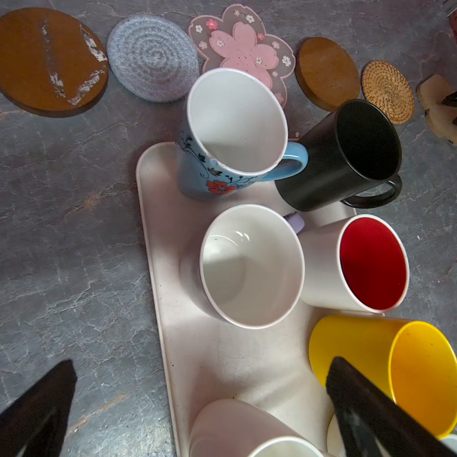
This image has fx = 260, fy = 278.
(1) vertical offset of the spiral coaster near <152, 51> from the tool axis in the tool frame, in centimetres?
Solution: up 12.3
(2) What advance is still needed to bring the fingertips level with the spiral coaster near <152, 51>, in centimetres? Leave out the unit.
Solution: 28.8
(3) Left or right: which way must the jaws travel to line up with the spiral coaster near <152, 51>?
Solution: left
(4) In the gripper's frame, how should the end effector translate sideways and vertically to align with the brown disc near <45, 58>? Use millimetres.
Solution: left 154, then up 113
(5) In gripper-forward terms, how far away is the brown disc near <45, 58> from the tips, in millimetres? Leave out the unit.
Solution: 234
